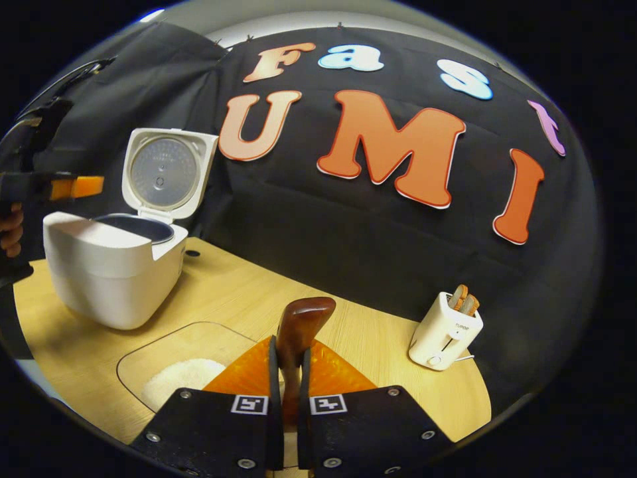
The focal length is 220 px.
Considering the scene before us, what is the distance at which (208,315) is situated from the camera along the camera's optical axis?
1.249 ft

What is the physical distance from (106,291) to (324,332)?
434 mm

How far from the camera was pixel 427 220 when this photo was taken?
1.642 ft

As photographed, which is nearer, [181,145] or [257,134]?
[181,145]

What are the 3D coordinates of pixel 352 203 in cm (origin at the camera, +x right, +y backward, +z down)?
(9.2, -55.5, -10.6)

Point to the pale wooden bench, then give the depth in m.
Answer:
(258, 299), 0.512 m

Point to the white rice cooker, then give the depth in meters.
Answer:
(109, 269), 0.170 meters

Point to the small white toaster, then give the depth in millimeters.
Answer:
(445, 332), 345 millimeters

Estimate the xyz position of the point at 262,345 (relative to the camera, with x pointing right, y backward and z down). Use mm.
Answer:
(-33, -116, 77)

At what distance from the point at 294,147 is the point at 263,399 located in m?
0.63

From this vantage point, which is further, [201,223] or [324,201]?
[201,223]

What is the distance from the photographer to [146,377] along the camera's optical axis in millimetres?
163

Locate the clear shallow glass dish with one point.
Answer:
(162, 342)

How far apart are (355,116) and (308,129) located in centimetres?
14.1

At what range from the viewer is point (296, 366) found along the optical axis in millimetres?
109

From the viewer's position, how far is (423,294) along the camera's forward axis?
546 millimetres

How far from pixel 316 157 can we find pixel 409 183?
0.26 meters

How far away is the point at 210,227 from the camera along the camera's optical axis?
2.471 ft

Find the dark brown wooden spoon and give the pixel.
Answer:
(300,325)

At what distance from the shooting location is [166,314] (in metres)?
0.32

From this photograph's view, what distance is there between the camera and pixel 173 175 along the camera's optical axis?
37.6 centimetres
